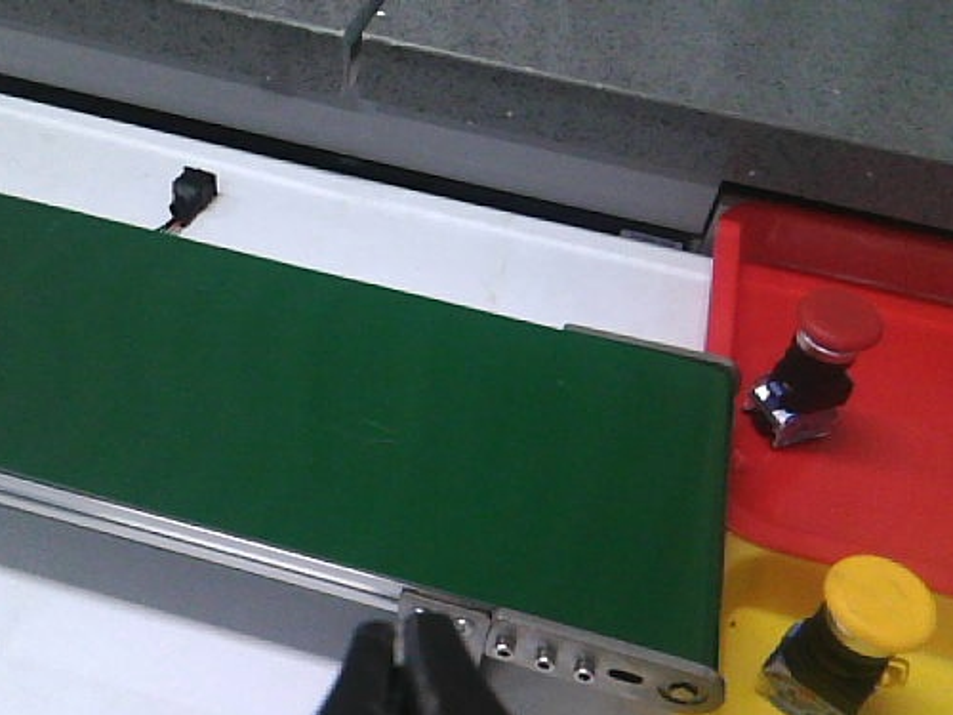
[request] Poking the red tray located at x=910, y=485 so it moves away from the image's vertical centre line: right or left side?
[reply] left
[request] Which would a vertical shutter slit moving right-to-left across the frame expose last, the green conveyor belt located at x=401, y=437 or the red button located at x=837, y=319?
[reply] the green conveyor belt
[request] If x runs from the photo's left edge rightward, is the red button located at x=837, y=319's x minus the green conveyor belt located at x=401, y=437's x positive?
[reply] yes
